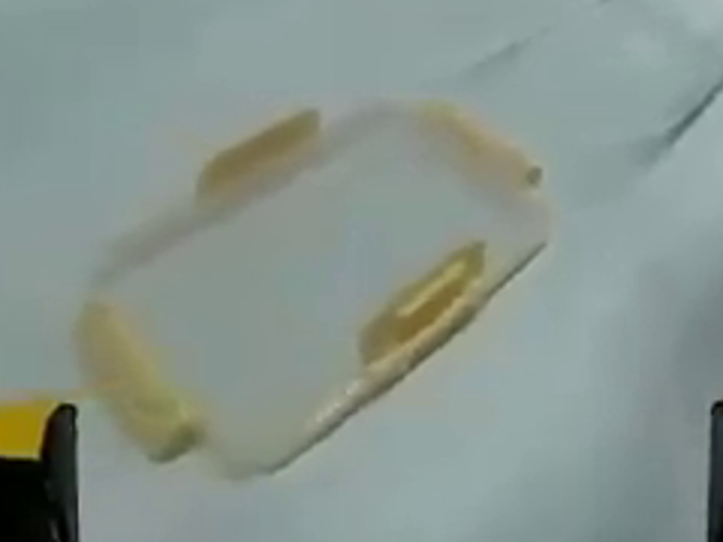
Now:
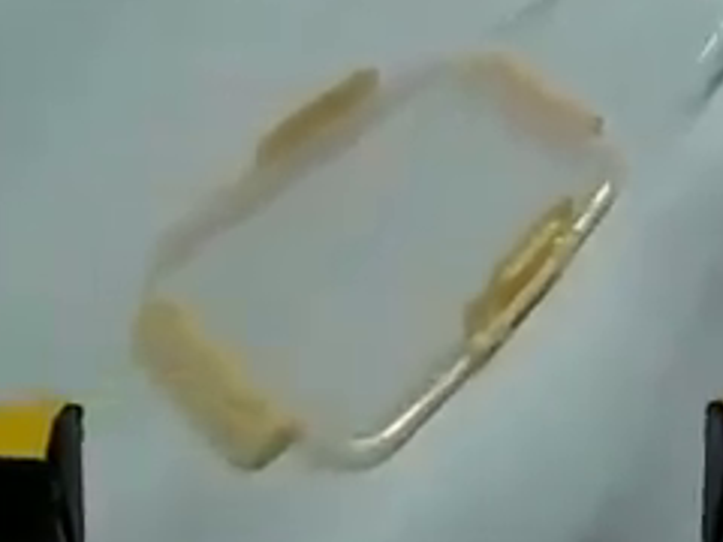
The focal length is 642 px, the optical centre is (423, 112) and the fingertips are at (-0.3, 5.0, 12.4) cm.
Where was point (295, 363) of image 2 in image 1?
[210, 371]
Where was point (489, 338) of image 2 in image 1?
[389, 367]
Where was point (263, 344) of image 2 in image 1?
[184, 352]
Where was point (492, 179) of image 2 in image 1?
[420, 219]
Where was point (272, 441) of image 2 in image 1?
[177, 437]
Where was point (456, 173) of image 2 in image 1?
[386, 212]
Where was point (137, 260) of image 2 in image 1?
[84, 265]
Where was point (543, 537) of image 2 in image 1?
out of view
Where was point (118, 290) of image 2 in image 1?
[65, 291]
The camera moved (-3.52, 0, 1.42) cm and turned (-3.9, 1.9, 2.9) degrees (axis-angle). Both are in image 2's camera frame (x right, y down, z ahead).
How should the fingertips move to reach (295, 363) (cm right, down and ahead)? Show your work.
In image 1: (210, 371)
Lens distortion: too large to triangulate
Depth by eye ≈ 19.1 cm
Right of the camera ≈ -4.1 cm
Down from the camera ≈ 8.0 cm
Offset = (right, down, depth) - fingertips = (-4.1, 8.0, 19.1) - (-0.3, 5.0, 12.4) = (-3.8, 3.0, 6.7) cm
Would closing now pinch that exact spot? no
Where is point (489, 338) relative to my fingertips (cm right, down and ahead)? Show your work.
In image 1: (389, 367)
Lens distortion: significant, but it mostly cancels in the depth
With the camera's turn undone = (389, 367) rotated by (3.9, -1.9, -2.9) degrees = (380, 320)
Shift in x = 380 - 489 = -109 px
Pixels from centre = 380 - 423 = -43 px
Depth = (focal length × move right - pixels from centre × move ahead) / shift = (642 × (-3.52) - (-43) × 1.42) / (-109) = (-2259.84 - (-61.06)) / (-109) = -2198.78 / (-109) = 20.2 cm
Right of the camera ≈ 2.2 cm
Down from the camera ≈ 7.5 cm
Offset = (right, down, depth) - fingertips = (2.2, 7.5, 20.2) - (-0.3, 5.0, 12.4) = (2.5, 2.5, 7.8) cm
Would closing now pinch that exact spot? no
